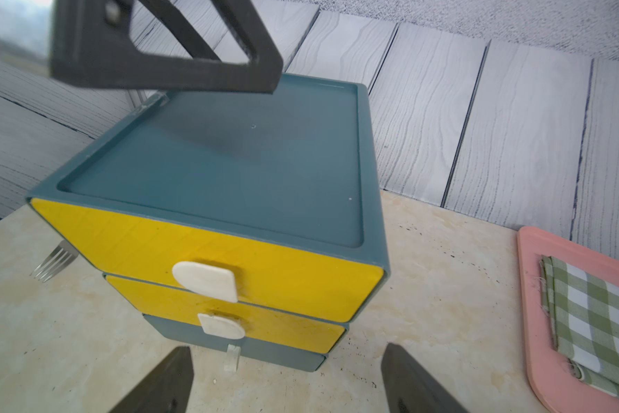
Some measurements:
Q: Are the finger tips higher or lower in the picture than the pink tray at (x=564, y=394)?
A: Higher
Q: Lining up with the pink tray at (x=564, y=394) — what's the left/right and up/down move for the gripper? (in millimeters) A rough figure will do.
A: Right 325 mm, then down 210 mm
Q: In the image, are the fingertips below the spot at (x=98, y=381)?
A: No
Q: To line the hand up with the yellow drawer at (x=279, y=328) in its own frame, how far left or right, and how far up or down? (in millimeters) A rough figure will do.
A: Left 10 mm, then down 70 mm
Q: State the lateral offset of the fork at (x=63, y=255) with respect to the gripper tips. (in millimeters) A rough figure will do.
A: Left 325 mm
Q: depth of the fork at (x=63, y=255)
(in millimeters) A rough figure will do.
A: 332 mm
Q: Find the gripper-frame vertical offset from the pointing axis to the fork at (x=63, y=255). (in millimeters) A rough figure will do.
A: Down 106 mm
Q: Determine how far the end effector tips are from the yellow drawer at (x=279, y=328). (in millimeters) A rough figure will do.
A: 98 mm
